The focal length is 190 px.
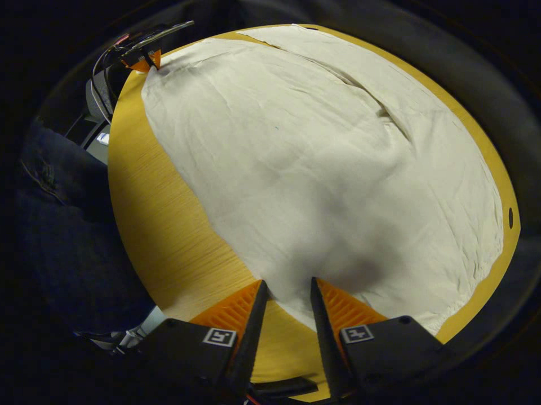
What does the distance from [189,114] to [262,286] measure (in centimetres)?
21.5

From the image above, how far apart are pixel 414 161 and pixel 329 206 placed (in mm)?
116

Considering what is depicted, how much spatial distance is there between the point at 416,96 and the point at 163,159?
0.370 metres

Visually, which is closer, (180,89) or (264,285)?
(264,285)

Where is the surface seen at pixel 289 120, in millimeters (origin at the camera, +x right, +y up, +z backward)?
(17, 91, -159)

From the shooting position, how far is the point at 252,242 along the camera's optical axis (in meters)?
0.143

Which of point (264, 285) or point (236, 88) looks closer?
point (264, 285)

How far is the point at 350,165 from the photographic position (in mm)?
145

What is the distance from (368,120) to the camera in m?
0.154

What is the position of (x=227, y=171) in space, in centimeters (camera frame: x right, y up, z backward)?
(-3.7, 3.1, -15.3)

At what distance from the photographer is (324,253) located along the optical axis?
135 millimetres

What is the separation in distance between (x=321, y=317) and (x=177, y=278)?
135 mm

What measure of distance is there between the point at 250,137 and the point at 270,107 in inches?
1.89

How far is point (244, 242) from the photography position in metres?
0.144

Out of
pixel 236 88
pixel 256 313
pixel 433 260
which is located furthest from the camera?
pixel 236 88

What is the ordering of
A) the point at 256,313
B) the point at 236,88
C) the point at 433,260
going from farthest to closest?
the point at 236,88 > the point at 433,260 > the point at 256,313

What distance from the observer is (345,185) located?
0.468 ft

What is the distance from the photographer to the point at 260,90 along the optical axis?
171mm

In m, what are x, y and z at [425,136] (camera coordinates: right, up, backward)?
(0.189, 0.096, -0.147)

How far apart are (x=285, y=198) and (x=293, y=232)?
0.031 meters

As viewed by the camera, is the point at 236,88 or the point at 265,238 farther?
the point at 236,88

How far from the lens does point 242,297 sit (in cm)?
10.8

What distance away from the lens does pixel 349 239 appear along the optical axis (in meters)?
0.135
